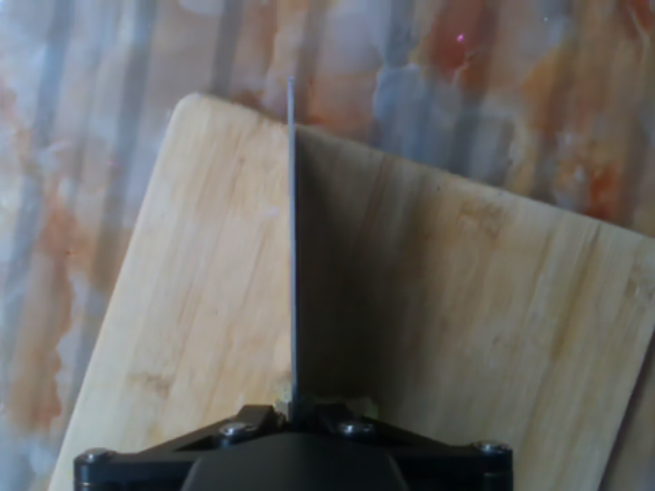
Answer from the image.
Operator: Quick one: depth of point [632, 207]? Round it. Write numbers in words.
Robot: Thirty centimetres.
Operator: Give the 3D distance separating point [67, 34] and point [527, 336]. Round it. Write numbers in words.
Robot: Twenty-six centimetres.
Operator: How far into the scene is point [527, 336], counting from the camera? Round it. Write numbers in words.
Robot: Twenty-eight centimetres.
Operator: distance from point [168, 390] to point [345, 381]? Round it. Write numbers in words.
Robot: Eight centimetres.
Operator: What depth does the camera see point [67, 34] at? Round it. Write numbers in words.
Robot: Twenty-nine centimetres.
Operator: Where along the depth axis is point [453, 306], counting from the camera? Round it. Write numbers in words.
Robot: Twenty-eight centimetres.
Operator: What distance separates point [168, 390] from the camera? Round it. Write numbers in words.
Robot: Twenty-eight centimetres.
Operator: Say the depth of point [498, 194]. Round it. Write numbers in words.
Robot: Twenty-eight centimetres.
